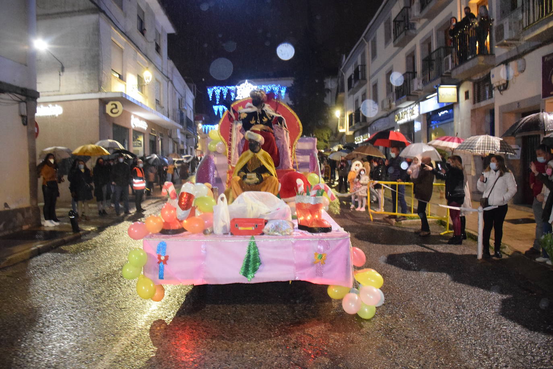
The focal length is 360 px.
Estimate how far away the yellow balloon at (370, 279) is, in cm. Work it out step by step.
Edges: (354, 274), (383, 280)
Real span ≈ 33.2 cm
Span in pixels = √((383 − 354)² + (280 − 274)²) = 30 px
Depth = focal length × real span ÷ span in pixels = 360 × 33.2 ÷ 30 = 398.4 cm
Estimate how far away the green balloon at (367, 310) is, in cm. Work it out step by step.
Edges: (359, 309), (374, 314)
Real span ≈ 17.3 cm
Span in pixels = √((374 − 359)² + (314 − 309)²) = 16 px
Depth = focal length × real span ÷ span in pixels = 360 × 17.3 ÷ 16 = 389.2 cm
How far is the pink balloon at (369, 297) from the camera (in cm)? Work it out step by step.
Edges: (359, 296), (381, 296)
Real span ≈ 23.3 cm
Span in pixels = 381 − 359 = 22 px
Depth = focal length × real span ÷ span in pixels = 360 × 23.3 ÷ 22 = 381.3 cm
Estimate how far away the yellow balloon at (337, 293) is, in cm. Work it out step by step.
Edges: (327, 288), (350, 291)
Real span ≈ 25.1 cm
Span in pixels = √((350 − 327)² + (291 − 288)²) = 23 px
Depth = focal length × real span ÷ span in pixels = 360 × 25.1 ÷ 23 = 392.9 cm
